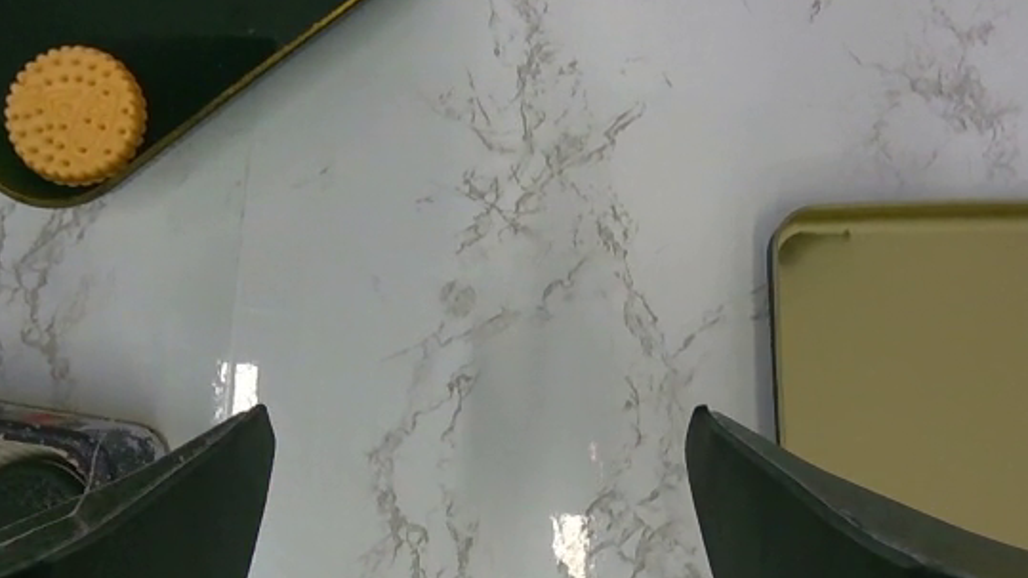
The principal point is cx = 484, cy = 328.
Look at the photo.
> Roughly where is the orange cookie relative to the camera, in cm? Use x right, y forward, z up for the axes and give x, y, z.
(-14.2, 25.7, 7.7)
